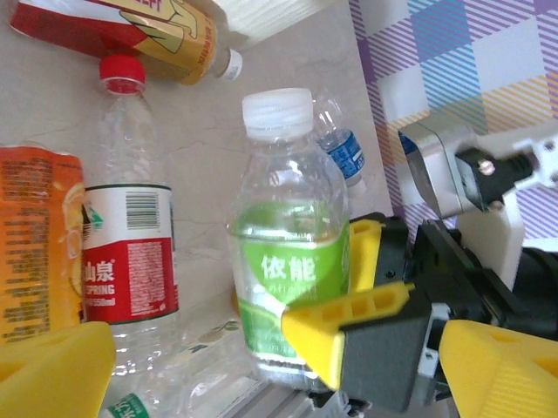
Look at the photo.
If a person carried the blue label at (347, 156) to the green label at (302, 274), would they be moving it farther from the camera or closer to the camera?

closer

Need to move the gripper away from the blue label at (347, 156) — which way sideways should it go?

left

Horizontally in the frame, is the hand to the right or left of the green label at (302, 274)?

left

